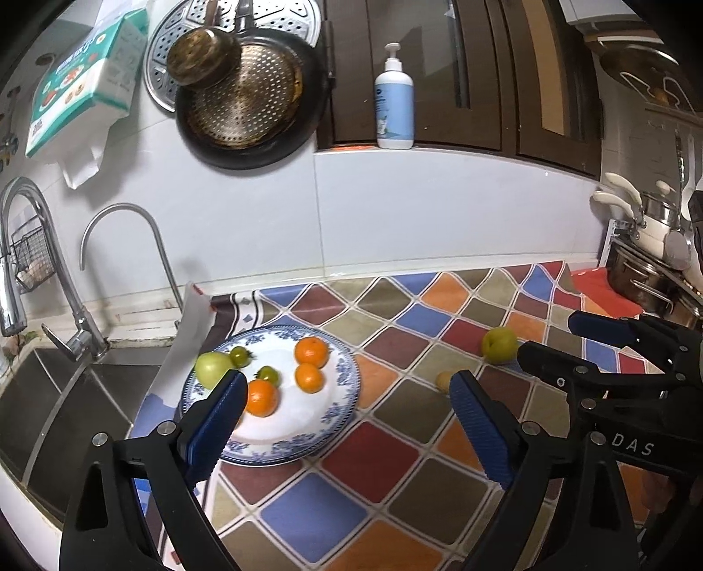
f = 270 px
- What's the camera depth reading for the blue-and-white plate at (x=338, y=395)? Answer in a sentence.
- The scene depth at the blue-and-white plate at (x=338, y=395) is 28.1 cm.
- distance the pan at (x=250, y=101) and the spot at (x=452, y=232)
Answer in a sentence.
- The 3D distance between the pan at (x=250, y=101) and the spot at (x=452, y=232) comes to 38.2 cm.
- Estimate the true distance between the yellow-green fruit at (x=498, y=345) and the green apple at (x=211, y=368). Answer in a sentence.
- The distance of the yellow-green fruit at (x=498, y=345) from the green apple at (x=211, y=368) is about 34.4 cm.
- closest to cam between the pump bottle at (x=394, y=105) and the green apple at (x=211, y=368)? Answer in a sentence.
- Checking the pump bottle at (x=394, y=105) against the green apple at (x=211, y=368), the one with less depth is the green apple.
- What distance is there between the spot at (x=171, y=216) and the pump bottle at (x=394, y=105)? Answer in a sentence.
- From the spot at (x=171, y=216) to the pump bottle at (x=394, y=105) it is 40.0 cm.
- Find the distance between the pan at (x=250, y=101) and the camera. Answer in a sentence.
- Seen from the camera, the pan at (x=250, y=101) lies at a depth of 26.5 cm.
